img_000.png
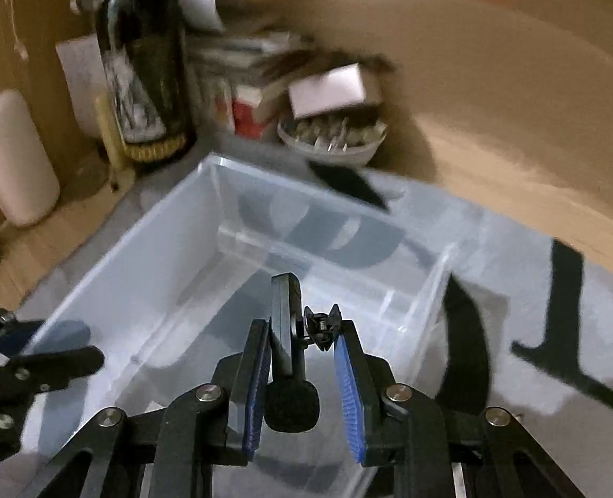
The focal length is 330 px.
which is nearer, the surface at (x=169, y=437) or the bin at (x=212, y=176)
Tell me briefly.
The surface at (x=169, y=437) sits closer.
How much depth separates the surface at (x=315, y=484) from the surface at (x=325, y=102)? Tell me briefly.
I'd say 0.134 meters.
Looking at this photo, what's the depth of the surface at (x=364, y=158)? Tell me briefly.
It's 0.300 meters away.
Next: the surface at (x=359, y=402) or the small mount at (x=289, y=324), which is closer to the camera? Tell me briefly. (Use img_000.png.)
It looks like the surface at (x=359, y=402) is nearer.
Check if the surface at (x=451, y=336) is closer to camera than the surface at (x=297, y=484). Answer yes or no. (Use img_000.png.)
no
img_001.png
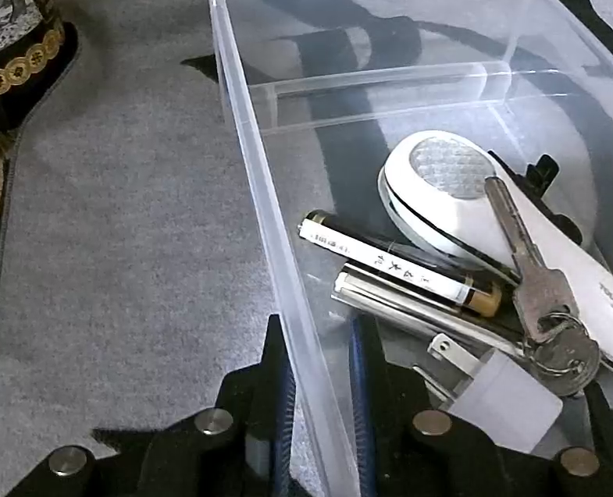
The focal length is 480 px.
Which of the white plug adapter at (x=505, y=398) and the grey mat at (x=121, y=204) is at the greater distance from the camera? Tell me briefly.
The grey mat, I'd say.
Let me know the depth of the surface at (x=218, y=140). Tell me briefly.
Roughly 0.226 meters from the viewpoint.
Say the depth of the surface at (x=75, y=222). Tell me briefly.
Maybe 0.201 meters.
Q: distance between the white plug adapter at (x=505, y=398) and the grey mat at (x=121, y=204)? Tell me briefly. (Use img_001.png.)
Best guess: 0.173 meters.
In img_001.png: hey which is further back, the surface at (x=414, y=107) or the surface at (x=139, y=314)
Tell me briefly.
The surface at (x=414, y=107) sits farther back.
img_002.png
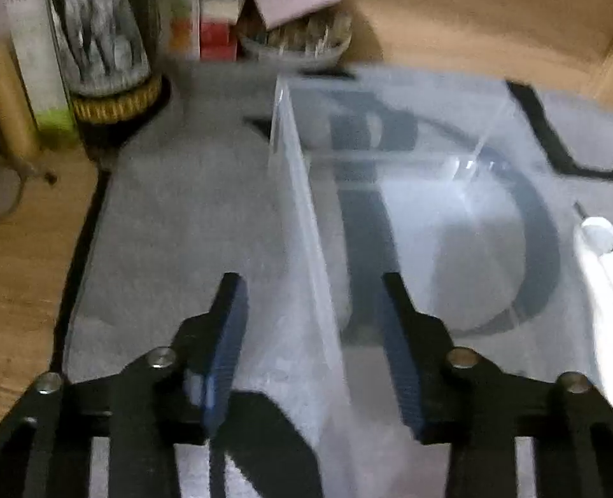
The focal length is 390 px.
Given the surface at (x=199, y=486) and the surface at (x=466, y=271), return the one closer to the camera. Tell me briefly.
The surface at (x=199, y=486) is nearer.
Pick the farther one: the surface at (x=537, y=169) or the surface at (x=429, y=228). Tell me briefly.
The surface at (x=537, y=169), I'd say.
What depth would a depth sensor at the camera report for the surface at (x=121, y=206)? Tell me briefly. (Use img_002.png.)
0.228 meters, roughly.
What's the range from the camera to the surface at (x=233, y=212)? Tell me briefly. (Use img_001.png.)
About 0.205 meters.
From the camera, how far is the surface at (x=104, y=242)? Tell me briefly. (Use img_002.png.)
The depth is 0.219 meters.
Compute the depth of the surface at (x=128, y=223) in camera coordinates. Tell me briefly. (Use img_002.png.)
Roughly 0.228 meters from the viewpoint.
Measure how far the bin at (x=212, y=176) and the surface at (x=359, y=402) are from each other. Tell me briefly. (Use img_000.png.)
Best guess: 0.175 meters.
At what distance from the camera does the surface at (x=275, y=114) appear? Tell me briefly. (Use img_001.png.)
I'd say 0.227 meters.
